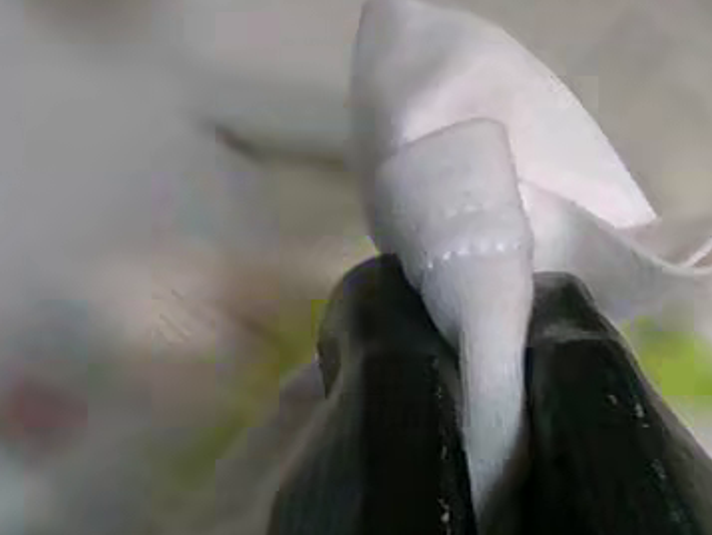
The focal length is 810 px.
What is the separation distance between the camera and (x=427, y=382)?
64mm

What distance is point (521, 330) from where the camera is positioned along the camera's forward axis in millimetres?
72

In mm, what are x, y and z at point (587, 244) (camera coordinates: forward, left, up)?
(96, -28, 3)

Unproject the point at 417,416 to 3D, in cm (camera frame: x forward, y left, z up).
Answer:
(6.2, -0.5, -1.1)

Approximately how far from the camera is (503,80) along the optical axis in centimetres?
10.2

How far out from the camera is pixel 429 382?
6.4cm

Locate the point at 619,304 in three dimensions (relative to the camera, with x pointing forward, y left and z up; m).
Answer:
(0.097, -0.032, -0.005)

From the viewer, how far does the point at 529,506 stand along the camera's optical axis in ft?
0.216

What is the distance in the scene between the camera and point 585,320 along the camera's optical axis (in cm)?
7.3

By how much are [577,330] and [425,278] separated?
15 mm

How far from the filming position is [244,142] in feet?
1.172

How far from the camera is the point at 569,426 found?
62mm

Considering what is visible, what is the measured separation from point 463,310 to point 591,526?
22mm

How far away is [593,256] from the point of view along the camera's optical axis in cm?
9.6
